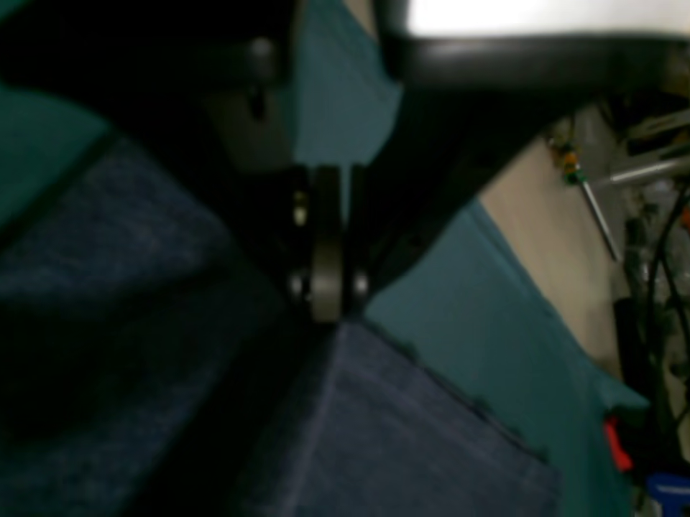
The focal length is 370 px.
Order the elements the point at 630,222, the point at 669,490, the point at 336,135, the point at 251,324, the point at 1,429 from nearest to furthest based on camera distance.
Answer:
the point at 1,429 → the point at 251,324 → the point at 336,135 → the point at 669,490 → the point at 630,222

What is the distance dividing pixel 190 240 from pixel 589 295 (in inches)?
21.68

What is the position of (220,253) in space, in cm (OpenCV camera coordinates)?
(-5.2, -0.2, 15.0)

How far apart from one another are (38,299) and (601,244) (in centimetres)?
74.0

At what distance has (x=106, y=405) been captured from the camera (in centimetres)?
11.6

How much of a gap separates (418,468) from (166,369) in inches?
6.23

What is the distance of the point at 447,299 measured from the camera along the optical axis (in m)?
0.279

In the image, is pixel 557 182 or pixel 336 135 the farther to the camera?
pixel 557 182

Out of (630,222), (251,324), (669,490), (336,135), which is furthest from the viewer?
(630,222)

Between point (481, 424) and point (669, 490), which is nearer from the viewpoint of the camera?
point (481, 424)

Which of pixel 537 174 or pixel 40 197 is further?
pixel 537 174

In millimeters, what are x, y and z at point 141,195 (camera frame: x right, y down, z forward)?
(-74, -23, 134)

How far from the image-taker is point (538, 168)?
49.4cm

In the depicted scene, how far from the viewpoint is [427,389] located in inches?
9.29

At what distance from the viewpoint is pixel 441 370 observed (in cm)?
25.2

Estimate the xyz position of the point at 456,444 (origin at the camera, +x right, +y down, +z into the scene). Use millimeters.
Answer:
(71, 119, 245)

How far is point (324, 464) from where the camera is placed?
0.173 m

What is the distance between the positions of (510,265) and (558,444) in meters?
0.165

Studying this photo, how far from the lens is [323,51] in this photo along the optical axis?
233 mm

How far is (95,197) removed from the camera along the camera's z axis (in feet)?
0.415

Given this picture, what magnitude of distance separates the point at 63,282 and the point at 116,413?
0.143 feet

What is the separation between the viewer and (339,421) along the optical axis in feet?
0.600

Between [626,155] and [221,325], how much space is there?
41.99 inches
